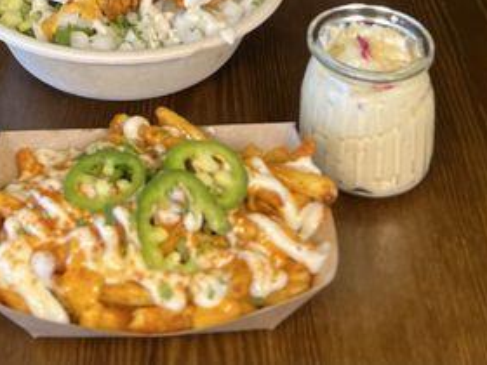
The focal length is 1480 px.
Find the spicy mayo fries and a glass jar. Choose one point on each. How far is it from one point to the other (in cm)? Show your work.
Spicy mayo fries: at (150, 230), depth ≈ 65.3 cm
Glass jar: at (369, 106), depth ≈ 71.4 cm
Gap in the image plane ≈ 11.9 cm
Depth gap = 71.4 - 65.3 = 6.1 cm
Distance = √(gap in the image plane² + depth gap²) = √(11.9² + 6.1²) = 13.4 cm
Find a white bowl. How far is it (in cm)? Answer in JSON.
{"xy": [134, 61], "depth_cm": 75.8}
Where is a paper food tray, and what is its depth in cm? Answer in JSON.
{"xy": [87, 136], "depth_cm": 74.2}
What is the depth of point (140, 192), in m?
0.670
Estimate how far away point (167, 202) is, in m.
0.667
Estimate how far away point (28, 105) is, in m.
0.814
